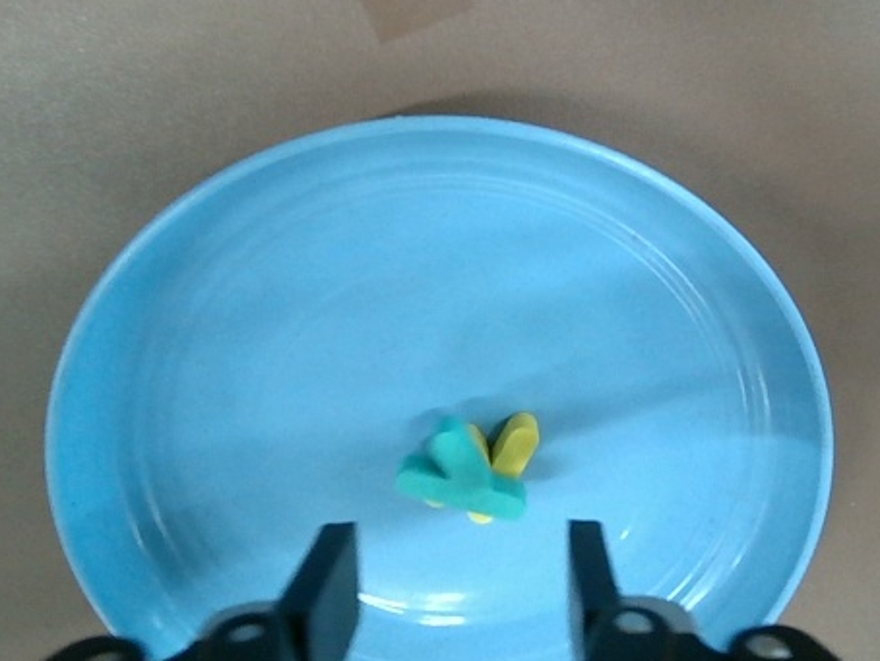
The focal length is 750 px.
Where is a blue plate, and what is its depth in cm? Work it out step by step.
Location: (373, 280)
Endpoints: (49, 425), (830, 425)
Span in pixels = 830 − 49 = 781 px
Actual span ≈ 18.9 cm
Depth = focal length × actual span ÷ span in pixels = 750 × 18.9 ÷ 781 = 18.1 cm
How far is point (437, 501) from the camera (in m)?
0.199
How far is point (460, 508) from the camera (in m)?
0.198
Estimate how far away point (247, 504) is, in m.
0.210
